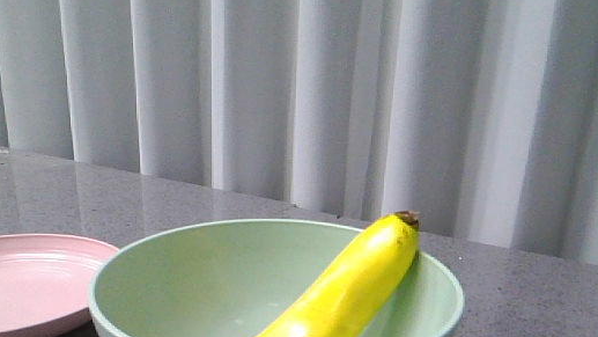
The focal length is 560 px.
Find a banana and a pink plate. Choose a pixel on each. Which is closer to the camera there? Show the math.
Banana: pixel (333, 310), depth ~ 33.3 cm
Pink plate: pixel (15, 288), depth ~ 48.6 cm
Depths: 33.3 < 48.6
Answer: banana
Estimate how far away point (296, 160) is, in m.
0.776
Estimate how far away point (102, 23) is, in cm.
87.3
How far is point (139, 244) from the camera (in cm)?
34.6
